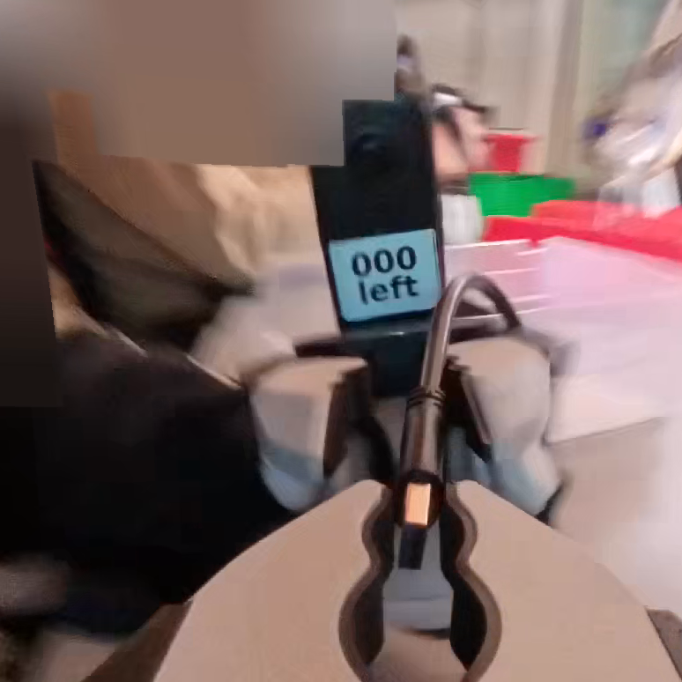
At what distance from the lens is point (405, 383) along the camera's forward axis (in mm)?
241

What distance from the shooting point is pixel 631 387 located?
51.5 cm

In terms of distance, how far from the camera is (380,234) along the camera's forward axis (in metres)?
0.276

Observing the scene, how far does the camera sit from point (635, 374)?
512mm

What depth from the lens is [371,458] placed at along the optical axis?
0.208 metres

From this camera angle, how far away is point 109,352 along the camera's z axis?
1.267 ft

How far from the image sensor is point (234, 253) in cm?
97.4

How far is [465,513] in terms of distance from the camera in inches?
4.39

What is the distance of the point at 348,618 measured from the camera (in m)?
0.088
